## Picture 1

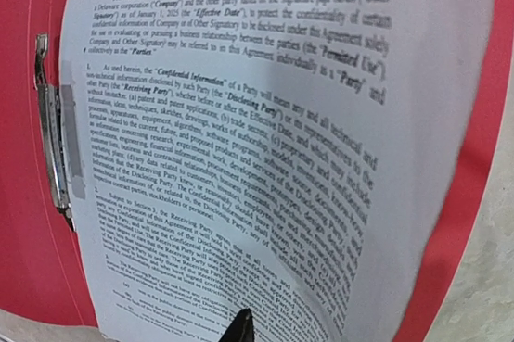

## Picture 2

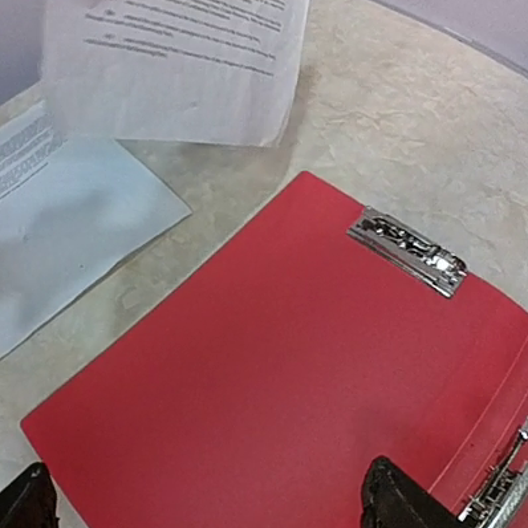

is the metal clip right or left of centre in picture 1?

left

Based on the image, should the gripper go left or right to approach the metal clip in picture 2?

right

